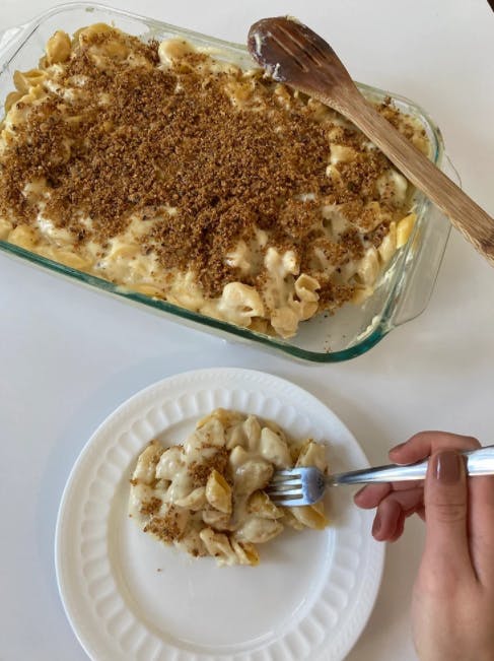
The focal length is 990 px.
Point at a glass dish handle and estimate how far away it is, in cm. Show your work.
Position in the image: (425, 261)
Endpoints: (401, 324), (453, 166)
Apparent size = √((453 − 401)² + (324 − 166)²) = 166 px
Actual size ≈ 12.0 cm
Depth = focal length × actual size / apparent size = 990 × 12.0 / 166 = 71.6 cm
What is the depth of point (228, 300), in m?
0.683
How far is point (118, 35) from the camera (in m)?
0.799
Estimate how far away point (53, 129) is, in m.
0.750
